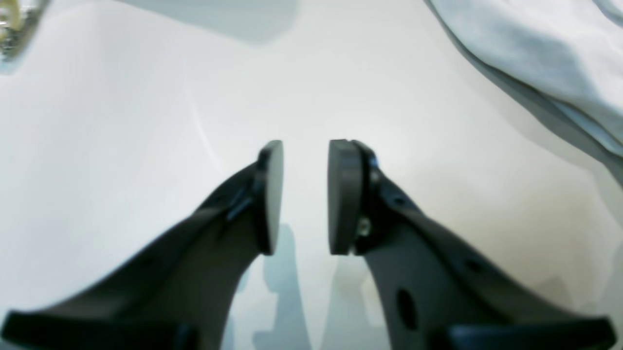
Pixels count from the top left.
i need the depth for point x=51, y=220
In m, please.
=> roughly 0.208 meters
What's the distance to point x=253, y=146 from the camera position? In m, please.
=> roughly 0.225 meters
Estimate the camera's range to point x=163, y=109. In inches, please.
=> roughly 9.3 inches
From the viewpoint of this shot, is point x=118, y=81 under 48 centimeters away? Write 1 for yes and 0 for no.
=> 1
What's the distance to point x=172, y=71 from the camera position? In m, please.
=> roughly 0.247 meters
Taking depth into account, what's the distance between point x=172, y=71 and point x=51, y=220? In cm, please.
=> roughly 15.9 centimeters
